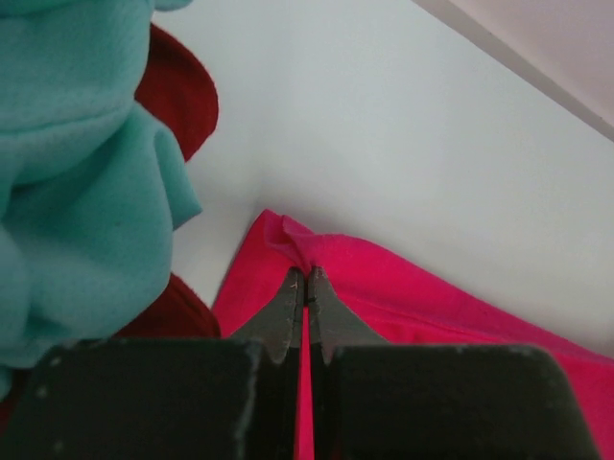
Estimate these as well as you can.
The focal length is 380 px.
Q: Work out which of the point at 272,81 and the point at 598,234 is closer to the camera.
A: point at 272,81
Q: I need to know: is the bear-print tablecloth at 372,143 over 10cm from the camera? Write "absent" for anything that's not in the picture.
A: absent
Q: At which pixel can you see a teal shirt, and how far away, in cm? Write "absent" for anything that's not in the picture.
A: 77,172, 6.4cm
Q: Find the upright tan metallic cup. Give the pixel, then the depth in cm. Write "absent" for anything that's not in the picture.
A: absent
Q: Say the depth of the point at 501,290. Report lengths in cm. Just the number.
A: 30.8
